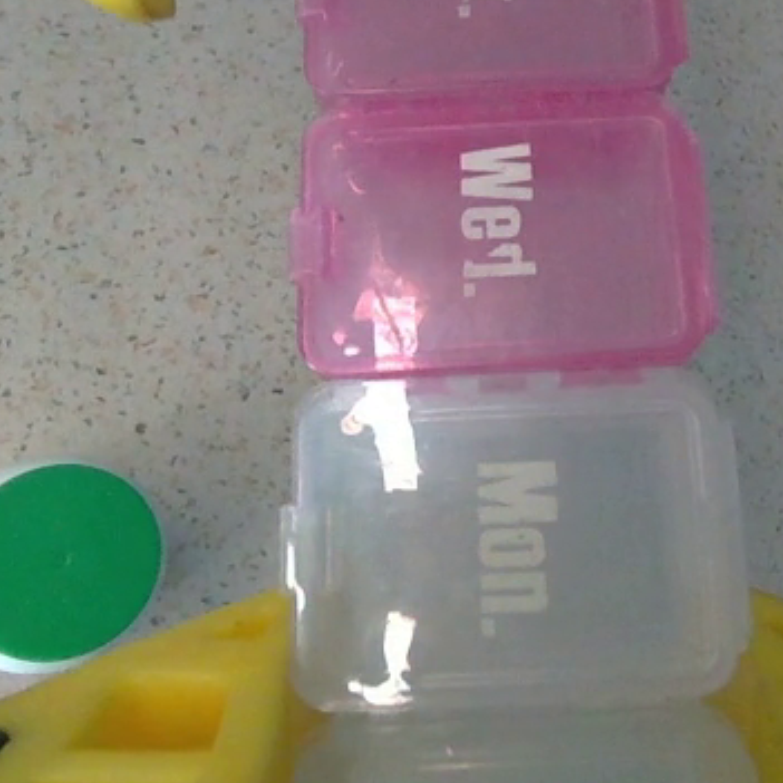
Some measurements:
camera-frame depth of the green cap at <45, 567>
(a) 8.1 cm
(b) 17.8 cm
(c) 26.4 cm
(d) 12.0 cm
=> (b) 17.8 cm
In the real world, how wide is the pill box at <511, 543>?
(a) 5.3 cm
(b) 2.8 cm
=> (b) 2.8 cm
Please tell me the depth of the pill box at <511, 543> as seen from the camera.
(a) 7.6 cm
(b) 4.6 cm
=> (a) 7.6 cm
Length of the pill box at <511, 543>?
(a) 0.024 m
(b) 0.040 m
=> (b) 0.040 m
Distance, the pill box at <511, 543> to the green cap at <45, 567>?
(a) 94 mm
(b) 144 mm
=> (b) 144 mm
